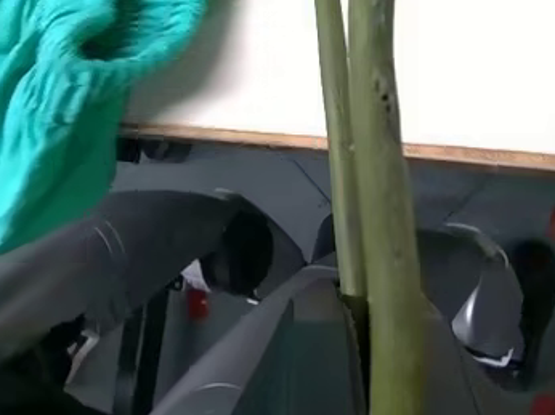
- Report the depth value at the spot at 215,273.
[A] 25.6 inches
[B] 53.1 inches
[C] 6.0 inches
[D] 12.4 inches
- [A]
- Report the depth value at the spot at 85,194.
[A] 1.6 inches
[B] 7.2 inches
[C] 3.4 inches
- [B]
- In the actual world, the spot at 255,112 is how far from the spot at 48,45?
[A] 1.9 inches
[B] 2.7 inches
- [A]
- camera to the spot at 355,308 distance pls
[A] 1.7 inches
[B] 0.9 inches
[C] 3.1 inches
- [C]
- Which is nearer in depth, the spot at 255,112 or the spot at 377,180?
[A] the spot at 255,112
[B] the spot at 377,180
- [B]
